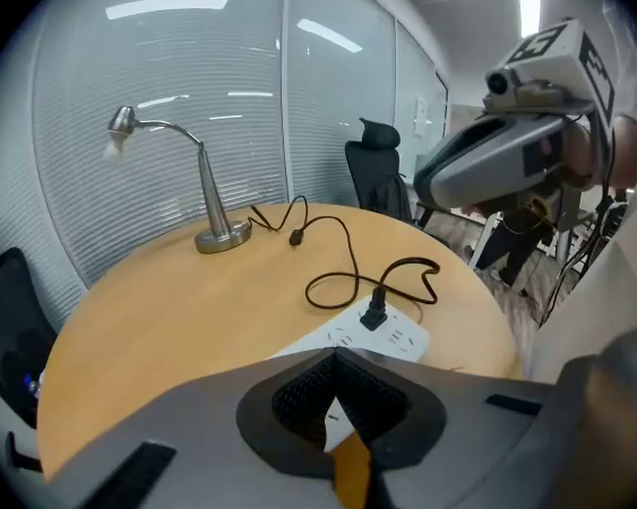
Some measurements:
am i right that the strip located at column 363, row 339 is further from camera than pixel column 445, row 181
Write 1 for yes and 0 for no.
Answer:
1
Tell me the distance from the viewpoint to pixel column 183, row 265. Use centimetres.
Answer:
That's 34.6 cm.
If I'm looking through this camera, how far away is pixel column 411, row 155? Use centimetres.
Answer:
163.3 cm or so.
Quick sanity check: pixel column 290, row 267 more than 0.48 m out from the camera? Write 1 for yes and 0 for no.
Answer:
0
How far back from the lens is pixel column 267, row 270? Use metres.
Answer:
It's about 0.308 m away.
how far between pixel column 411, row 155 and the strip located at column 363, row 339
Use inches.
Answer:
Just about 85.1 in.
